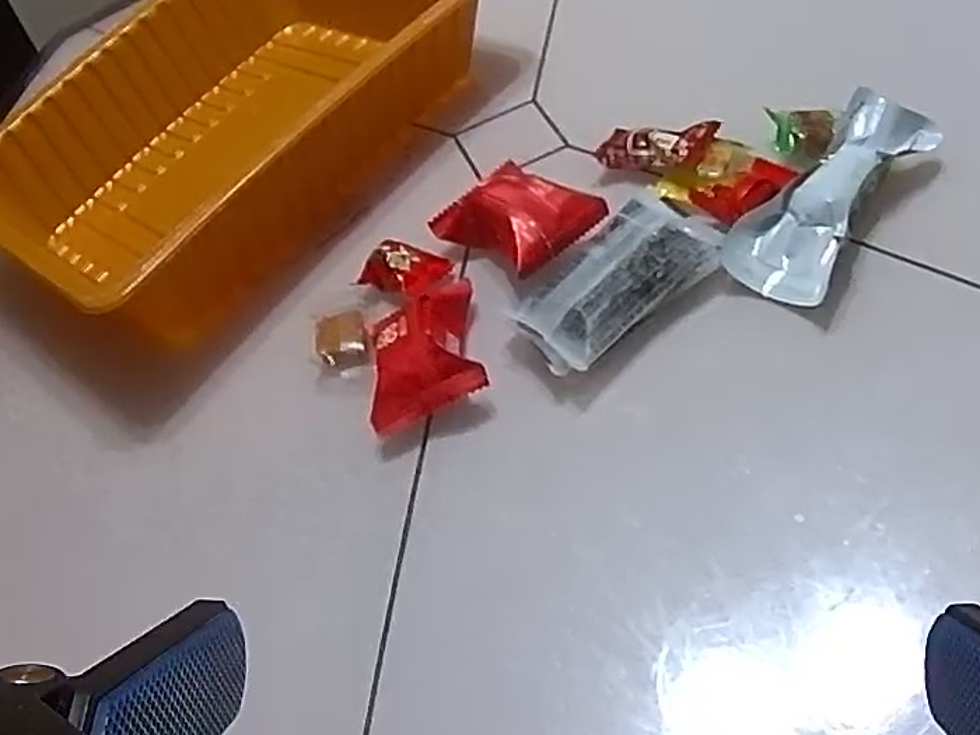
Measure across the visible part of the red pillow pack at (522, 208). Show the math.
Real size ~ 4.2 cm
Opposite edges: (495, 262), (540, 175)
Size in the image = sqrt((540 - 495)**2 + (262 - 175)**2) = 98 px
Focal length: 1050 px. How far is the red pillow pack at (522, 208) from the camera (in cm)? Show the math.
Distance = focal length * real size / size in the image = 1050 * 4.2 / 98 = 45.0 cm
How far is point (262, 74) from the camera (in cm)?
60.0
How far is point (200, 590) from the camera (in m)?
0.38
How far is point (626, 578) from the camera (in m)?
0.35
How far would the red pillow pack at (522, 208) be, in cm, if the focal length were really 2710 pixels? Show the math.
Distance = focal length * real size / size in the image = 2710 * 4.2 / 98 = 116.1 cm
